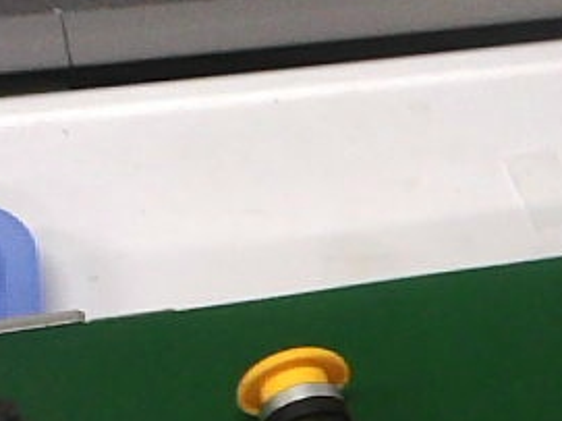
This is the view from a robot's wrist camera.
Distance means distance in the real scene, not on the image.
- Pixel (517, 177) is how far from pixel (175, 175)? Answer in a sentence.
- I'd say 0.171 metres.
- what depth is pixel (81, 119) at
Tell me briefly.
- 0.521 metres.
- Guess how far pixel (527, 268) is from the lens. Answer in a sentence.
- The camera is 0.389 metres from pixel (527, 268).
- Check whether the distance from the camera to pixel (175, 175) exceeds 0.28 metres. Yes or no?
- yes
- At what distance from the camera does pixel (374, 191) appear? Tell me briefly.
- Roughly 0.499 metres.
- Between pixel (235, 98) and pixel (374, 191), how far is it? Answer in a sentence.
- I'd say 0.092 metres.
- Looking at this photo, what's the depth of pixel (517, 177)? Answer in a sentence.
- It's roughly 0.507 metres from the lens.
